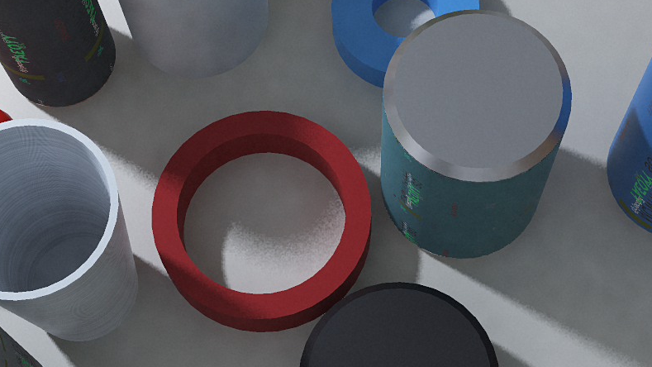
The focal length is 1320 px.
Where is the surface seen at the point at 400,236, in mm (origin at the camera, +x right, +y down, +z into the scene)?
(34, 25, 609)

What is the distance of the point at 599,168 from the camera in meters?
0.618

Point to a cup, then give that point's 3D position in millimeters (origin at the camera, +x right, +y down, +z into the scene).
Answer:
[44,228], at (-126, 20, 590)

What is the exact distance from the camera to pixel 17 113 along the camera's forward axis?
637 mm

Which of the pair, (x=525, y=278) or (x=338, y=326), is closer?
(x=338, y=326)

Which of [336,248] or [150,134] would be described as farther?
[150,134]

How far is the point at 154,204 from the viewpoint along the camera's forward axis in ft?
1.945

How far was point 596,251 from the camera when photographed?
23.78 inches

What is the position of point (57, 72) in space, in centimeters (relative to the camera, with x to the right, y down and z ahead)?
(-12.2, -5.0, 59.8)

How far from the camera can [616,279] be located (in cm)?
59.9

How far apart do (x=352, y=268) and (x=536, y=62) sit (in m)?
0.127

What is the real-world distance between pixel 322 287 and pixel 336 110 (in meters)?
0.098

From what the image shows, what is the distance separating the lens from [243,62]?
64.2 cm

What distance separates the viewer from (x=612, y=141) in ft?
1.990

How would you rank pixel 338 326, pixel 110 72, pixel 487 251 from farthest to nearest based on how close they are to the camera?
pixel 110 72 → pixel 487 251 → pixel 338 326

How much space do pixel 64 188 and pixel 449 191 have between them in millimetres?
166

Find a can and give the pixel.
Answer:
[470, 131]

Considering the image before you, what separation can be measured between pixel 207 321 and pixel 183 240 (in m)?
0.041

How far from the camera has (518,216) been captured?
56.6 cm
